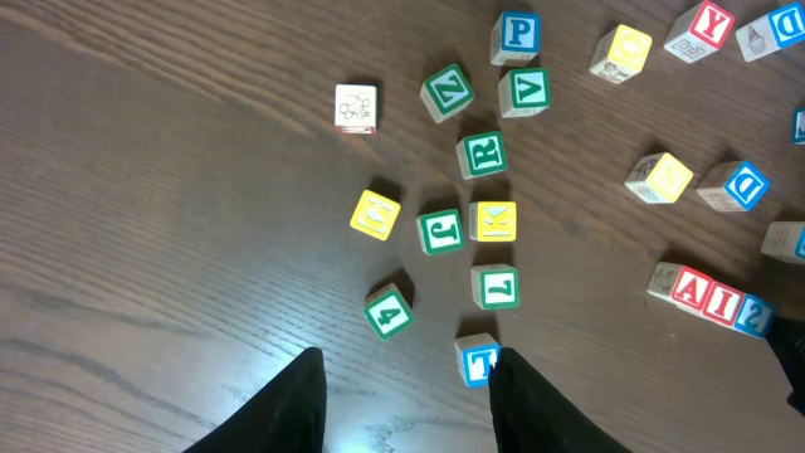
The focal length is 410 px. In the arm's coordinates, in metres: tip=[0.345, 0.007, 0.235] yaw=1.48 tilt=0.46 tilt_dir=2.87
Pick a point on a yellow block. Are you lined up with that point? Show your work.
Yellow block: at (372, 218)
Going straight down, the gripper lands at: (377, 266)
Offset right in the picture ≈ -0.004 m
Offset up in the picture ≈ 0.040 m
Picture right, in the arm's axes = (cos(yaw), sin(yaw)) = (cos(1.48), sin(1.48)) = (0.091, 0.996)
Picture up, in the arm's axes = (-sin(yaw), cos(yaw)) = (-0.996, 0.091)
Move = offset right * picture right + offset up * picture up = -0.004 * (0.091, 0.996) + 0.040 * (-0.996, 0.091) = (-0.040, 0.000) m
Target = tip + move = (0.345, 0.007) + (-0.040, 0.000) = (0.305, 0.007) m
Length of the move = sqrt((-0.040)^2 + 0.000^2) = 0.040 m
Lined up (within 0.02 m)? 0.040 >= 0.02, so no
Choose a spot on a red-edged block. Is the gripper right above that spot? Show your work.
Red-edged block: at (725, 300)
Going straight down, the gripper lands at: (377, 266)
Offset right in the picture ≈ 0.280 m
Offset up in the picture ≈ -0.024 m
Picture right, in the arm's axes = (cos(yaw), sin(yaw)) = (cos(1.48), sin(1.48)) = (0.091, 0.996)
Picture up, in the arm's axes = (-sin(yaw), cos(yaw)) = (-0.996, 0.091)
Move = offset right * picture right + offset up * picture up = 0.280 * (0.091, 0.996) + (-0.024) * (-0.996, 0.091) = (0.049, 0.277) m
Target = tip + move = (0.345, 0.007) + (0.049, 0.277) = (0.394, 0.284) m
Length of the move = sqrt(0.049^2 + 0.277^2) = 0.281 m
Lined up (within 0.02 m)? 0.281 >= 0.02, so no
